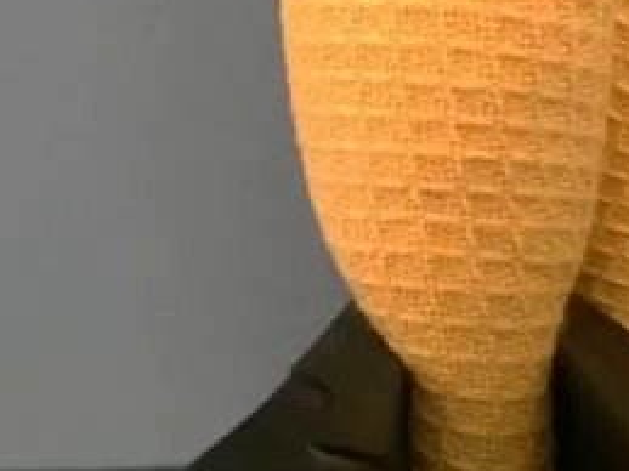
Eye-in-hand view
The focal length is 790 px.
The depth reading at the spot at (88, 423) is sixteen centimetres.
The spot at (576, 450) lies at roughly eight centimetres from the camera.
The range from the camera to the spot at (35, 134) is sixteen centimetres.
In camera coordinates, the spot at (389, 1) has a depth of seven centimetres.
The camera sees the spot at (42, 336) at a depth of seventeen centimetres.
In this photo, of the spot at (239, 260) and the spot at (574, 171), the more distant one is the spot at (239, 260).
